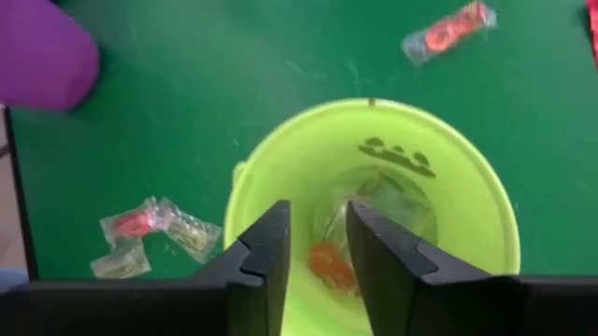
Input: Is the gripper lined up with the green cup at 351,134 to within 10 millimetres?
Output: no
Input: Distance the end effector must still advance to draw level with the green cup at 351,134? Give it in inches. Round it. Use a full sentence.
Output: The remaining forward travel before the fingers are even with the green cup at 351,134 is 4 inches.
